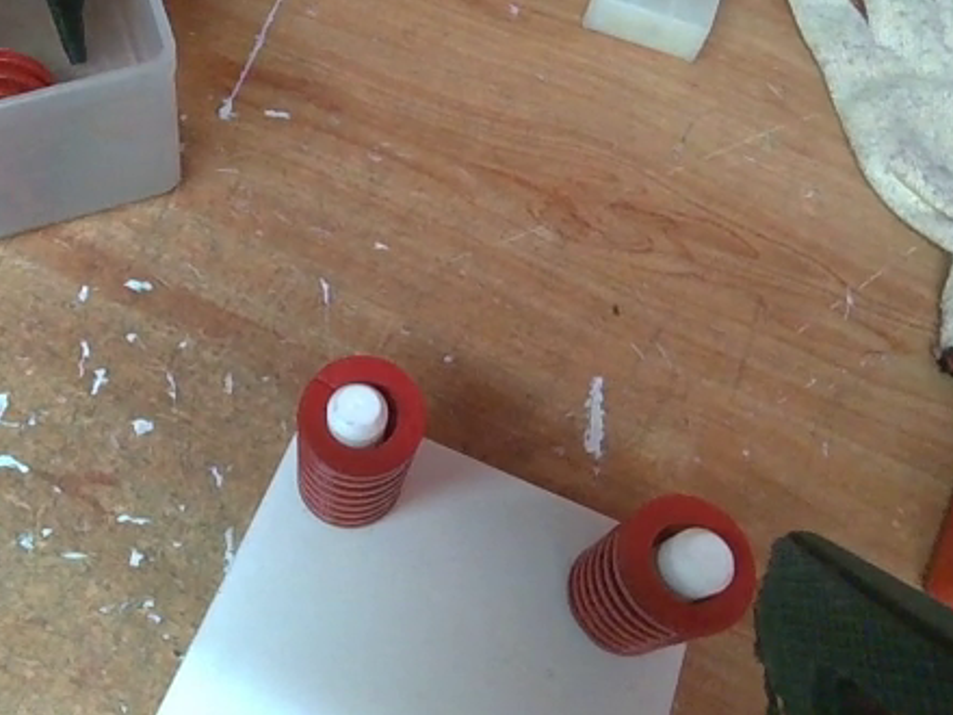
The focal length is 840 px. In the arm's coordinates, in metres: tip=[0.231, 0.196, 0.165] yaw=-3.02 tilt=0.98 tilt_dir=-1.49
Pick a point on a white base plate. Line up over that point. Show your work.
White base plate: at (401, 664)
Going straight down, the gripper lands at: (339, 673)
Gap right in the image ≈ 0.016 m
Gap up in the image ≈ 0.003 m
Image right, in the arm's axes = (cos(yaw), sin(yaw)) = (cos(-3.02), sin(-3.02)) = (-0.993, -0.121)
Image up, in the arm's axes = (-sin(yaw), cos(yaw)) = (0.121, -0.993)
Move = gap right * image right + gap up * image up = 0.016 * (-0.993, -0.121) + 0.003 * (0.121, -0.993) = (-0.016, -0.005) m
Target = tip + move = (0.231, 0.196) + (-0.016, -0.005) = (0.215, 0.191) m
Distance to move = sqrt((-0.016)^2 + (-0.005)^2) = 0.017 m
Already lined up (within 0.02 m)? 0.017 < 0.02, so yes
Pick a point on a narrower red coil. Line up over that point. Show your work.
Narrower red coil: at (624, 605)
Going straight down, the gripper lands at: (339, 673)
Gap right in the image ≈ 0.063 m
Gap up in the image ≈ 0.011 m
Image right, in the arm's axes = (cos(yaw), sin(yaw)) = (cos(-3.02), sin(-3.02)) = (-0.993, -0.121)
Image up, in the arm's axes = (-sin(yaw), cos(yaw)) = (0.121, -0.993)
Move = gap right * image right + gap up * image up = 0.063 * (-0.993, -0.121) + 0.011 * (0.121, -0.993) = (-0.061, -0.019) m
Target = tip + move = (0.231, 0.196) + (-0.061, -0.019) = (0.170, 0.177) m
Distance to move = sqrt((-0.061)^2 + (-0.019)^2) = 0.064 m
Already lined up (within 0.02 m)? 0.064 >= 0.02, so no
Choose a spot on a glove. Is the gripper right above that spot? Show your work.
Glove: at (912, 72)
Going straight down, the gripper lands at: (339, 673)
Gap right in the image ≈ 0.226 m
Gap up in the image ≈ 0.219 m
Image right, in the arm's axes = (cos(yaw), sin(yaw)) = (cos(-3.02), sin(-3.02)) = (-0.993, -0.121)
Image up, in the arm's axes = (-sin(yaw), cos(yaw)) = (0.121, -0.993)
Move = gap right * image right + gap up * image up = 0.226 * (-0.993, -0.121) + 0.219 * (0.121, -0.993) = (-0.198, -0.245) m
Target = tip + move = (0.231, 0.196) + (-0.198, -0.245) = (0.033, -0.049) m
Distance to move = sqrt((-0.198)^2 + (-0.245)^2) = 0.315 m
Lined up (within 0.02 m)? 0.315 >= 0.02, so no
